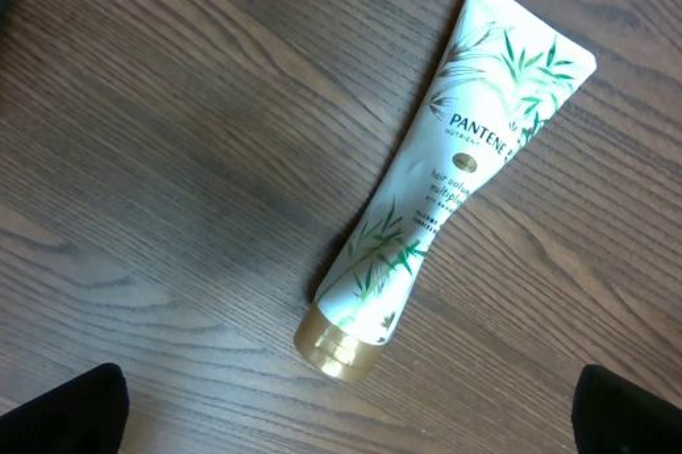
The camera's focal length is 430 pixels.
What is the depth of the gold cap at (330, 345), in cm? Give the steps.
True size ≈ 4.4 cm
Edge pixels: (300, 326), (369, 370)
Size in the image = sqrt((369 - 300)^2 + (370 - 326)^2) = 82 px
Distance = focal length * true size / size in the image = 430 * 4.4 / 82 = 23.1 cm
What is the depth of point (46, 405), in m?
0.072
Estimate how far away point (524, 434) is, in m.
0.317
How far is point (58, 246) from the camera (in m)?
0.248
